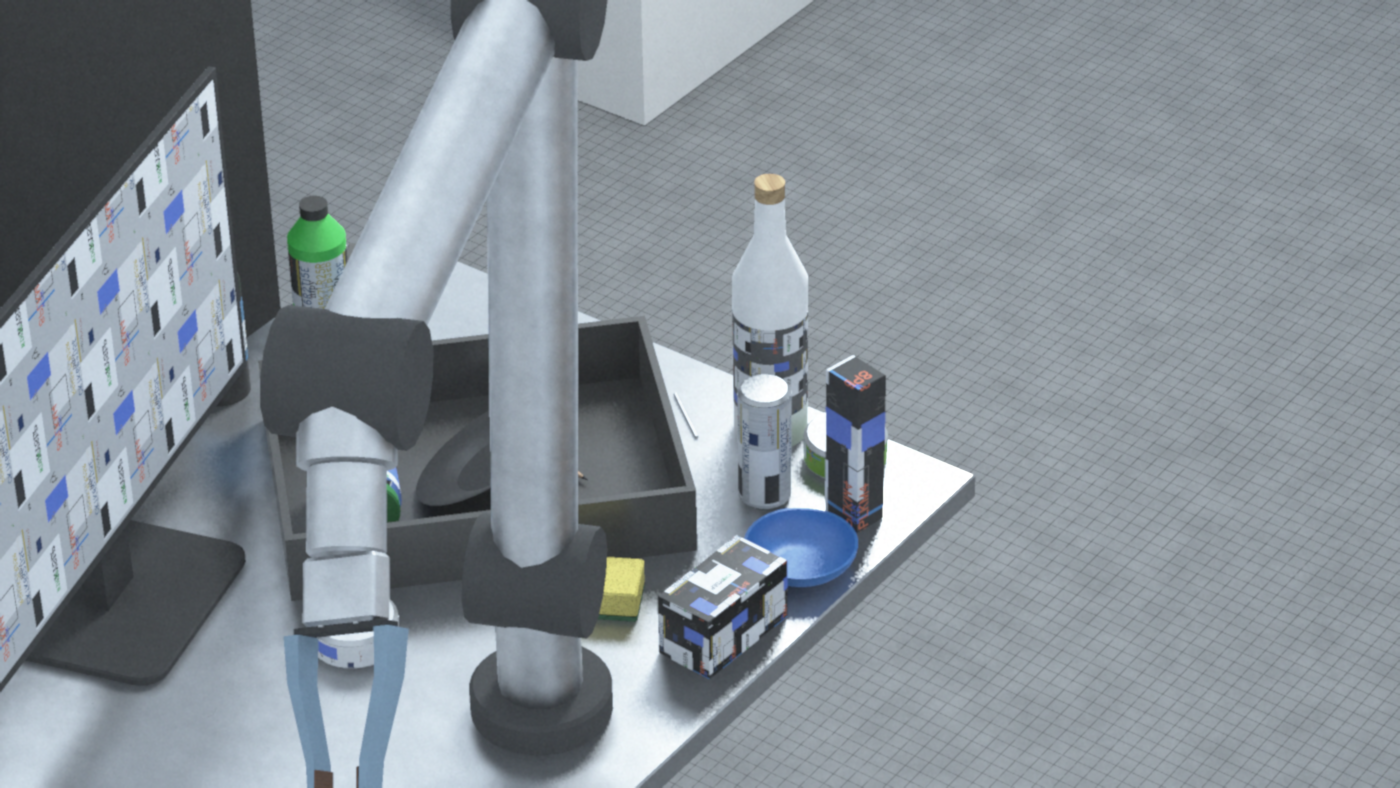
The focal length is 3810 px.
Roughly how far is the monitor @ [119, 411] from the spot at [378, 398] in the actual scene?
Options: 5.1 feet | 1.1 feet | 2.4 feet
=> 2.4 feet
Any idea how far the spot at [3, 295] is from the can @ [764, 441]?
Options: 5.5 feet | 2.8 feet | 1.4 feet
=> 2.8 feet
Any idea how far the box @ [855, 442] is from the bottle @ [315, 254]?
Options: 1.4 feet | 2.2 feet
=> 2.2 feet
Estimate the camera's range to the bottle @ [315, 254].
Options: 7.1 feet | 13.2 feet
=> 13.2 feet
If I'm looking through this camera, how far away is the box @ [855, 442]?
Options: 12.1 feet | 22.4 feet
=> 12.1 feet
What is the depth value of the monitor @ [119, 411]?
Options: 7.3 feet | 2.8 feet | 4.5 feet | 11.8 feet
=> 11.8 feet
the depth at the can @ [764, 441]?
Options: 12.3 feet | 26.9 feet
=> 12.3 feet
